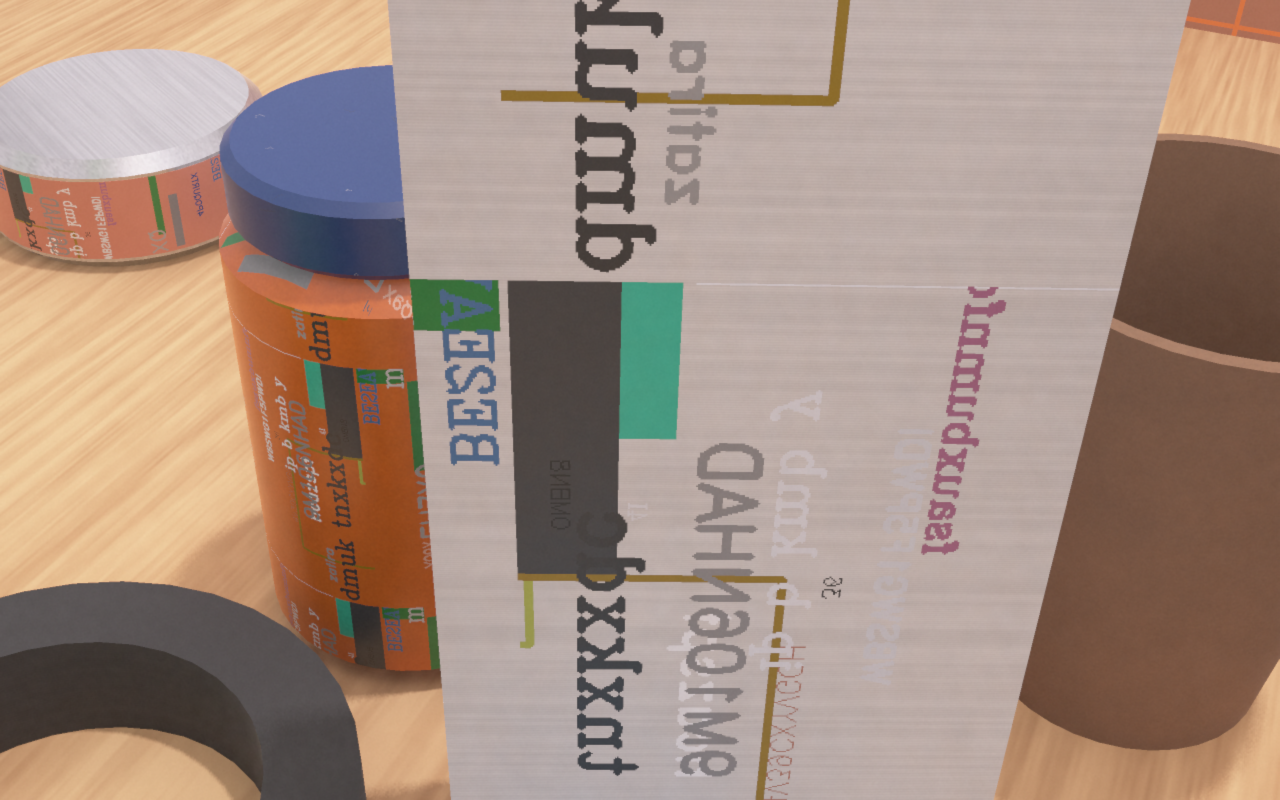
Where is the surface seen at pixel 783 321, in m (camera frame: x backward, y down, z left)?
(-0.151, -0.008, -0.014)

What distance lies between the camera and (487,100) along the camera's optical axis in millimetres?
136

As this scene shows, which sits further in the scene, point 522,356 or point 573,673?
point 573,673

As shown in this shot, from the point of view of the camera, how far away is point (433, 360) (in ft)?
0.503

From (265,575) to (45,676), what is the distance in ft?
0.192

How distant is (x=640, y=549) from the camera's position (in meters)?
0.169

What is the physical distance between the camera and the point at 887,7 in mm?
132

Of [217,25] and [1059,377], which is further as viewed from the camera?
[217,25]

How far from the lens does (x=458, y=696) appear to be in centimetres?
18.2

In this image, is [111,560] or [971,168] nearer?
[971,168]

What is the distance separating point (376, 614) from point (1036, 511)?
0.549 feet

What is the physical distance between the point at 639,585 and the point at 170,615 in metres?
0.154

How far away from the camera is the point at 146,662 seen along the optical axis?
11.42 inches

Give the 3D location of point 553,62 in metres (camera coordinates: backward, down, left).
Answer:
(-0.134, -0.030, 0.008)

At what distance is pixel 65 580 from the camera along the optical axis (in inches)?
13.24

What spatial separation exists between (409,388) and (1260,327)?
17.4 centimetres

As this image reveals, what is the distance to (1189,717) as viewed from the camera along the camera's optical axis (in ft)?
0.972

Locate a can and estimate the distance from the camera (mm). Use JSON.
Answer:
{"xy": [117, 155], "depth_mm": 425}
